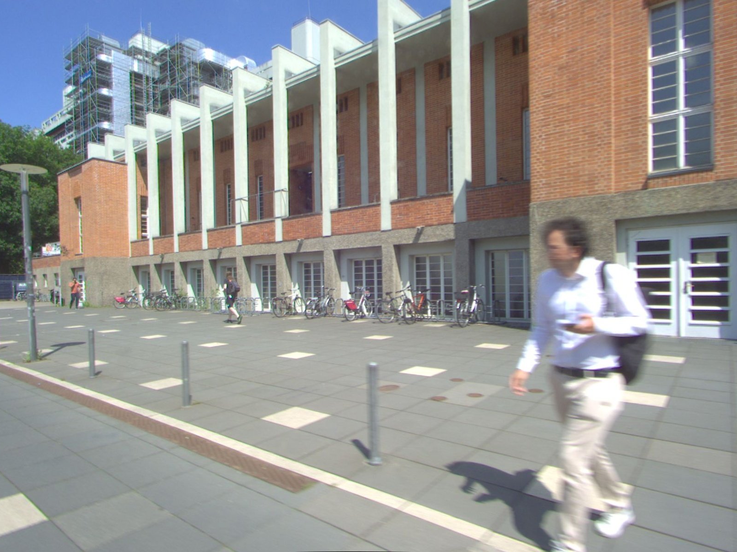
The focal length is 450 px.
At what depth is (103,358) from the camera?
29.6 ft

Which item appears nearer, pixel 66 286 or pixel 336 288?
pixel 336 288

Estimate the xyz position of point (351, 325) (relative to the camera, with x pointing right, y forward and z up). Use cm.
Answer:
(-55, 1409, -149)

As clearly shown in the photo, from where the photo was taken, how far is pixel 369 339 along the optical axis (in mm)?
10901

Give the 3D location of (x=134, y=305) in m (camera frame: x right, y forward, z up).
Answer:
(-13.42, 25.40, -1.65)

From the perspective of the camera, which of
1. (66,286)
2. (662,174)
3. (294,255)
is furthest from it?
(66,286)

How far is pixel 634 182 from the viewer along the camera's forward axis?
10.3m

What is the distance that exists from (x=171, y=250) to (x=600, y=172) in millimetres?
22917

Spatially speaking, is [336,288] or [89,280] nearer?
[336,288]

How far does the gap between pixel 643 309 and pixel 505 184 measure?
15024 mm

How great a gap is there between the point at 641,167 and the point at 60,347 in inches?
554

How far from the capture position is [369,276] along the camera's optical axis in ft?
66.9

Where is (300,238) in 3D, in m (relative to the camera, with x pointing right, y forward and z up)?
(-2.97, 19.47, 1.56)

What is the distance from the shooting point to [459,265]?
15.0 m

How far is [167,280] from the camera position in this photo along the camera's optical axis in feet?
90.6

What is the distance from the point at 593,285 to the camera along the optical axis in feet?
8.36

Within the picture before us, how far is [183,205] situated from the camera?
84.7ft

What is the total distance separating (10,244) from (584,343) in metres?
60.1

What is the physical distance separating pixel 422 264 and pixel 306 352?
329 inches

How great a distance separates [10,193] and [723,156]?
6854cm

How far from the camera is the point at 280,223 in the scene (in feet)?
66.5

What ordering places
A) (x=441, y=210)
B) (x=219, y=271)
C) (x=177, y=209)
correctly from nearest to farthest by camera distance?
(x=441, y=210), (x=219, y=271), (x=177, y=209)

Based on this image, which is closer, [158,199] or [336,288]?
[336,288]
